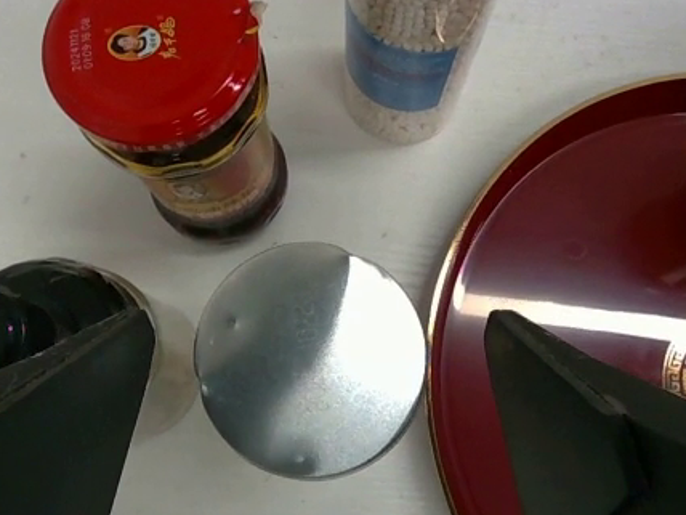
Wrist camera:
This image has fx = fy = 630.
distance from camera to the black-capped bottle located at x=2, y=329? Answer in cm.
16.3 centimeters
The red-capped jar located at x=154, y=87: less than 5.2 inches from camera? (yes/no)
no
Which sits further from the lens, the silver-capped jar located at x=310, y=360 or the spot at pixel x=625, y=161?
the spot at pixel x=625, y=161
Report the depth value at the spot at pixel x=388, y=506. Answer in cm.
28.4 centimeters
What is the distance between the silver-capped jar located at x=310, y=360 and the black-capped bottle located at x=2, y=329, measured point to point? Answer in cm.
8.3 centimeters
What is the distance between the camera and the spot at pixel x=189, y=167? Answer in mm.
207 millimeters
